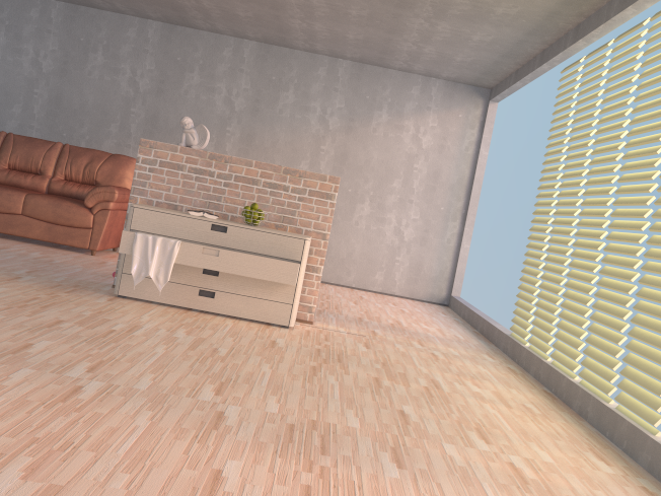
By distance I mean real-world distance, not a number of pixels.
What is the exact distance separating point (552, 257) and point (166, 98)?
5.36m

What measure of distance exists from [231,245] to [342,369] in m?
1.47

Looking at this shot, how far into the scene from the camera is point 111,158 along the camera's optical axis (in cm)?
901

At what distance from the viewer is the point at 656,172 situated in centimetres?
435

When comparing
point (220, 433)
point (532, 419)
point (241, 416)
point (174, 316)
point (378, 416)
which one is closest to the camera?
point (220, 433)

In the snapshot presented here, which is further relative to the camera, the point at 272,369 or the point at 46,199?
the point at 46,199

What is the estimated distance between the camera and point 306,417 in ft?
11.7

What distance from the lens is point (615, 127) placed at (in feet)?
16.7

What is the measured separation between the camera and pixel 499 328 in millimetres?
7218

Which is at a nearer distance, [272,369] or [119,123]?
[272,369]

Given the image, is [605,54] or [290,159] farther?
[290,159]

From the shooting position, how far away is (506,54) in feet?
25.9

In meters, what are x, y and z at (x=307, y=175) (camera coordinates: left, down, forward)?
(0.16, -0.50, 6.32)

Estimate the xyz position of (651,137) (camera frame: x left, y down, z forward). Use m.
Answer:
(-1.64, -0.57, 4.52)

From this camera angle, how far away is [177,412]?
3285mm

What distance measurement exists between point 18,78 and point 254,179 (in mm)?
4776

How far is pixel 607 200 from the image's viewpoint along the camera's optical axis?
5048mm

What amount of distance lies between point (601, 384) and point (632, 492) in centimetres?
130

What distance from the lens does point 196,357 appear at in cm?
437

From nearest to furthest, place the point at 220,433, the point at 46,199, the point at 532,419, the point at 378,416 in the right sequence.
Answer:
1. the point at 220,433
2. the point at 378,416
3. the point at 532,419
4. the point at 46,199

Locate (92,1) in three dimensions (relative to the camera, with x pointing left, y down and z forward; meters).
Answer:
(2.47, -2.56, 9.49)

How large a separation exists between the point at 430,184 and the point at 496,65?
1.85 meters

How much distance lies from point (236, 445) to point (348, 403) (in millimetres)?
1054
